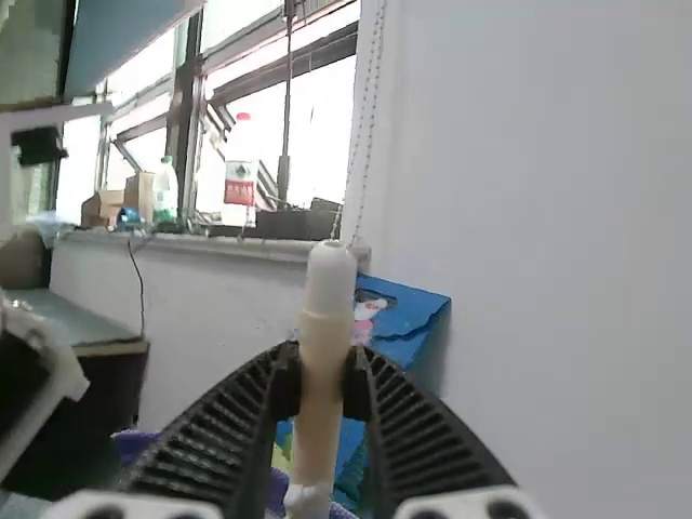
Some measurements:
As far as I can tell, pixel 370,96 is 669 millimetres from the camera.
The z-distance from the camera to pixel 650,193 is 410 millimetres.
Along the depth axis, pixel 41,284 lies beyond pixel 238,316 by 984 millimetres.
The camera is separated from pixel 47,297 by 1619 millimetres.
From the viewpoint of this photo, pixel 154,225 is 1246 millimetres away.
